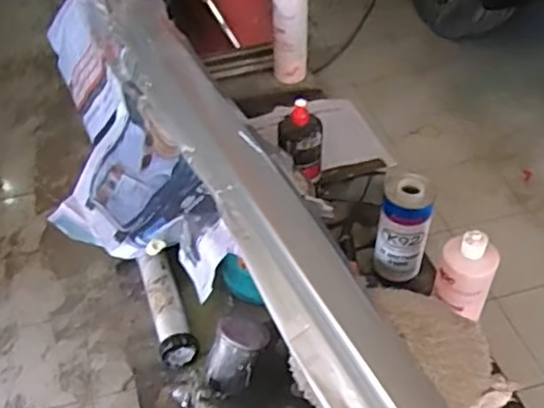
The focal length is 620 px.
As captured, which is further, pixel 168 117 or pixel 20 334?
pixel 20 334

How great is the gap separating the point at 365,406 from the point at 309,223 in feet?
0.97

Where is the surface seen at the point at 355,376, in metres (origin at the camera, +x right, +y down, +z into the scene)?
(0.099, 0.206, 0.719)

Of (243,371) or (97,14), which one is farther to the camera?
(97,14)

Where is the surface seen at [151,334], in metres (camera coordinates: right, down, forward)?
(-0.215, 0.234, 1.080)

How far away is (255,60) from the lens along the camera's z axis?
1.77 m

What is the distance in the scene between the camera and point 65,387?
174.7 cm

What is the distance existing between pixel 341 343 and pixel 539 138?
2.10m

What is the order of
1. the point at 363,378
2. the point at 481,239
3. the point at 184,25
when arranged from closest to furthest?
1. the point at 363,378
2. the point at 481,239
3. the point at 184,25

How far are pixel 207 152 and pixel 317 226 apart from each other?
267mm

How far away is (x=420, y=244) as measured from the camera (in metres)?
1.09

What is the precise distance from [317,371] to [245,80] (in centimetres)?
106.3

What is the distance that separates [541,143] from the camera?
253.3 cm

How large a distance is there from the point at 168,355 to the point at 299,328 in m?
0.31

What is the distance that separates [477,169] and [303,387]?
1.84 m

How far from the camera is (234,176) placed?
3.286ft

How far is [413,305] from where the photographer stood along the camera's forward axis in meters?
0.86

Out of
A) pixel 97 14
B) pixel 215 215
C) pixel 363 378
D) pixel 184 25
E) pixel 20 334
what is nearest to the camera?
pixel 363 378

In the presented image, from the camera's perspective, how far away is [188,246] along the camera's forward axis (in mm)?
1091

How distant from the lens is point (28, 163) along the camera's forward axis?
8.919 feet

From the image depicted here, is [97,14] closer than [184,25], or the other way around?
[97,14]

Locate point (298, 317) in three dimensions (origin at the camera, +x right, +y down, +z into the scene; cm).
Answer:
(3.4, 15.0, 79.8)

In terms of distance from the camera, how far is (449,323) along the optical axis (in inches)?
32.49
